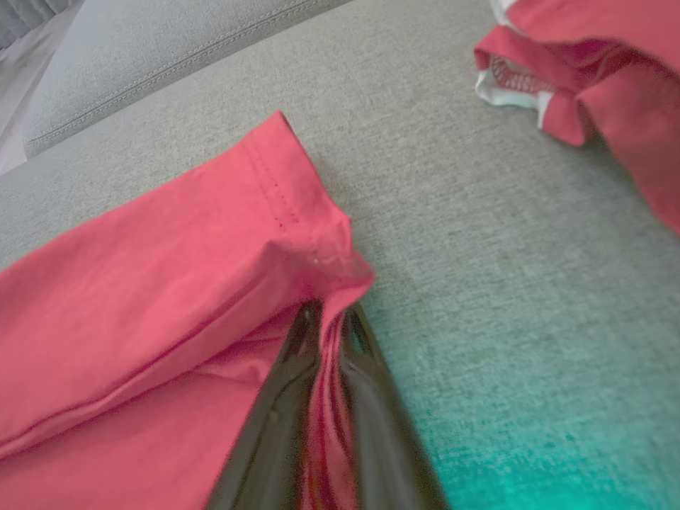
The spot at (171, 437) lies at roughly 0.085 meters from the camera.
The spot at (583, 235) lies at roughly 0.096 meters from the camera.
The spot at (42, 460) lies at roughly 0.088 meters from the camera.
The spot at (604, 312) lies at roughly 0.084 meters from the camera.
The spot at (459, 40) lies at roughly 0.162 meters from the camera.
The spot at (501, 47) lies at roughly 0.116 meters from the camera.
